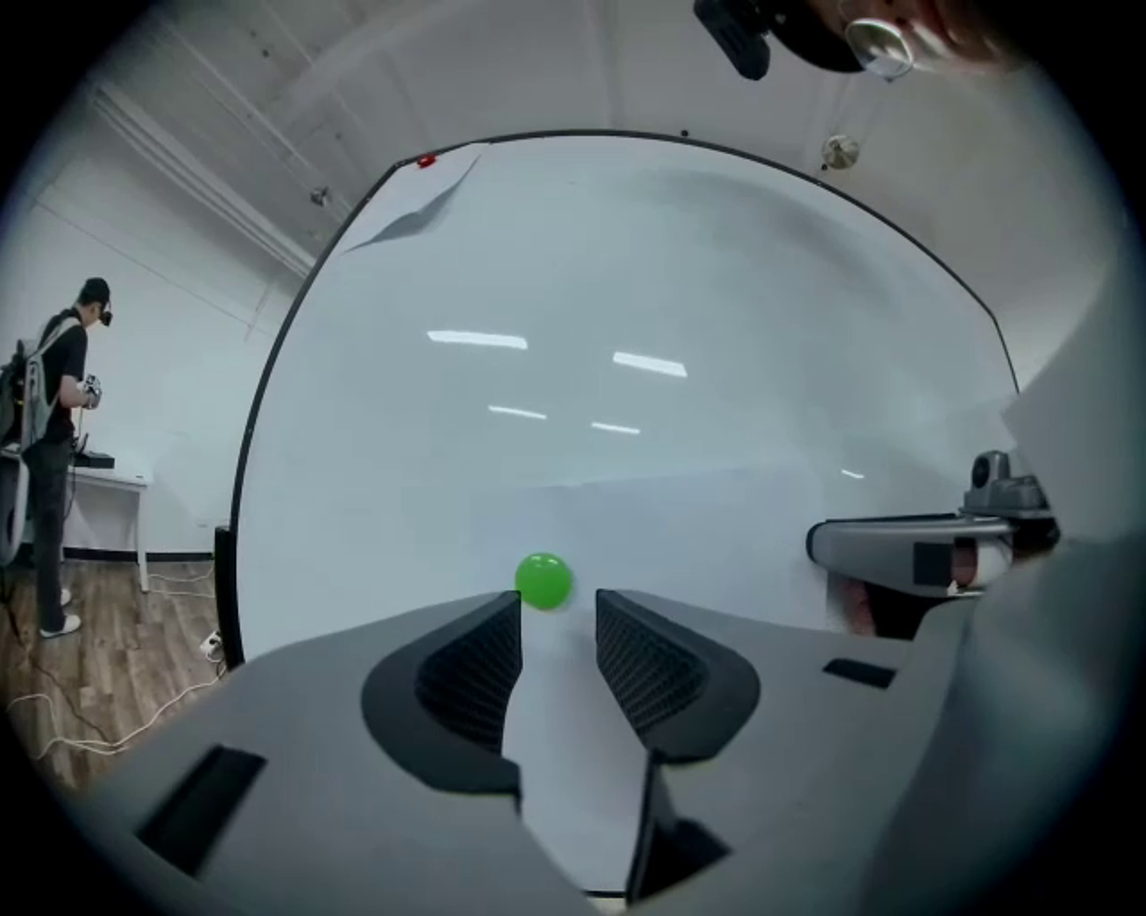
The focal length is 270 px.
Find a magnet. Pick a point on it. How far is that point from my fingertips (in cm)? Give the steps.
Where the fingertips would meet: pixel (590, 581), depth ≈ 11.0 cm
Magnet: pixel (543, 578), depth ≈ 13.7 cm
Forward = object depth - fingertip depth = 13.7 - 11.0 = 2.7 cm
Right of the fingertips ≈ -2.3 cm
Down from the fingertips ≈ 1.2 cm
Total distance = √(forward² + right² + down²) = √(2.7² + (-2.3)² + 1.2²) = 3.7 cm
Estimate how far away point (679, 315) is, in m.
0.160
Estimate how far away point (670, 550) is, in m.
0.138
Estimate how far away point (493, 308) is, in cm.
17.3
